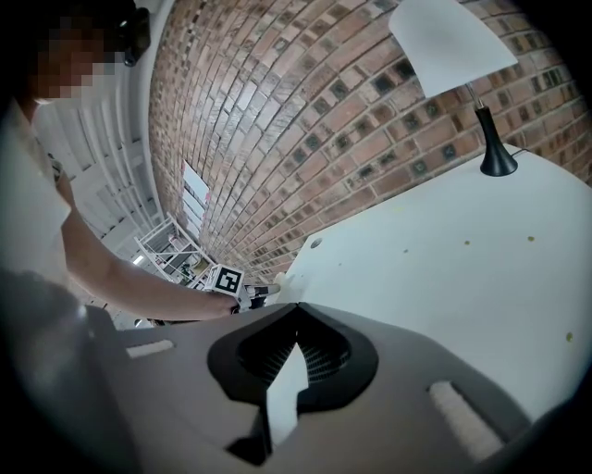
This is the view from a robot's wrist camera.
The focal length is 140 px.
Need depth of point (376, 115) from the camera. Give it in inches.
10.6

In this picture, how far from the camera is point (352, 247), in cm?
35.3

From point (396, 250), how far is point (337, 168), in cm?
31.2

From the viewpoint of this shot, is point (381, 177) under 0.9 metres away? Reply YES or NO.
YES

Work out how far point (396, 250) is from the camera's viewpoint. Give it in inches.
9.5

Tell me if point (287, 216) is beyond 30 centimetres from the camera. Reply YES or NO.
YES

